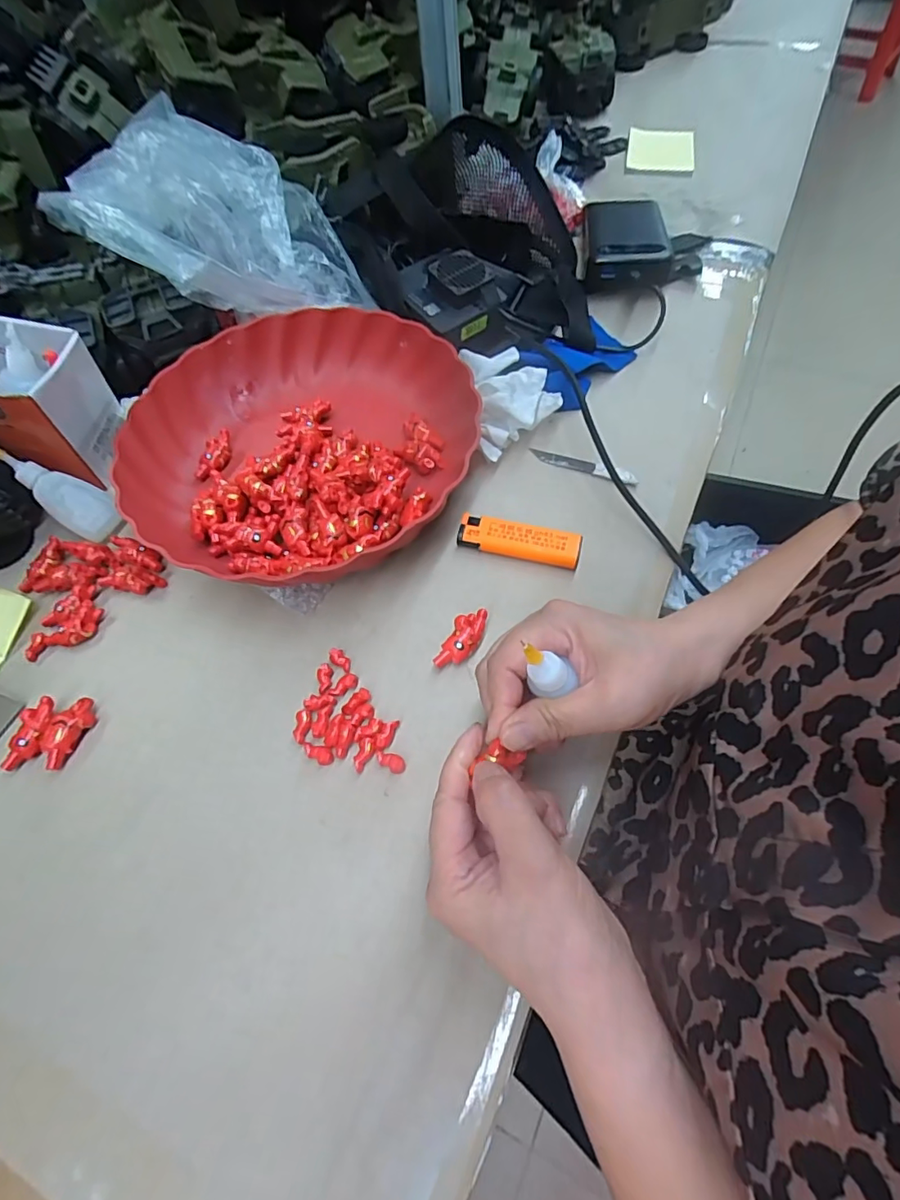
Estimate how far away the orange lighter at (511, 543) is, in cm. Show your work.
Opposite edges: (458, 529), (580, 554)
Physical size ≈ 8.3 cm
Apparent size = √((580 - 458)² + (554 - 529)²) = 125 px
Focal length ≈ 530 px
Distance from the camera = focal length × physical size / apparent size = 530 × 8.3 / 125 = 35.2 cm
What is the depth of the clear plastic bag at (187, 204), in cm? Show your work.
Opposite edges: (99, 153), (375, 309)
Physical size ≈ 24.0 cm
Apparent size = √((375 - 99)² + (309 - 153)²) = 317 px
Distance from the camera = focal length × physical size / apparent size = 530 × 24.0 / 317 = 40.1 cm
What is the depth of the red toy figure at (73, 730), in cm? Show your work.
Opposite edges: (93, 701), (44, 766)
Physical size ≈ 4.8 cm
Apparent size = √((93 - 44)² + (766 - 701)²) = 81 px
Distance from the camera = focal length × physical size / apparent size = 530 × 4.8 / 81 = 31.4 cm
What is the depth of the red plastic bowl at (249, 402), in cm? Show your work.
Opposite edges: (115, 441), (478, 441)
Physical size ≈ 26.0 cm
Apparent size = 478 - 115 = 363 px
Distance from the camera = focal length × physical size / apparent size = 530 × 26.0 / 363 = 38.0 cm
